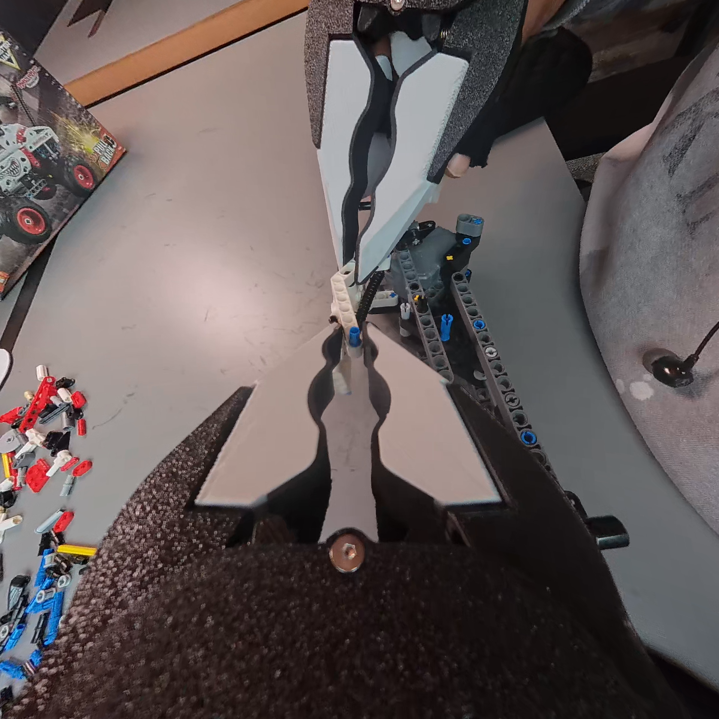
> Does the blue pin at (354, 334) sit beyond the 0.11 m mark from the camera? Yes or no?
yes
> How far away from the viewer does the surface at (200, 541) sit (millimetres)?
Close to 57 mm.
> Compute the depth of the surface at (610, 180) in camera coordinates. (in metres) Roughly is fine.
About 0.19 m.
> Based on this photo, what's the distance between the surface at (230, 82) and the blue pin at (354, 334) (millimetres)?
roughly 509 mm
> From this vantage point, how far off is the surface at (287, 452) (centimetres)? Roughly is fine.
Around 7 cm.
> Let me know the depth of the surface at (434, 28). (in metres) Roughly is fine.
The surface at (434, 28) sits about 0.12 m away.
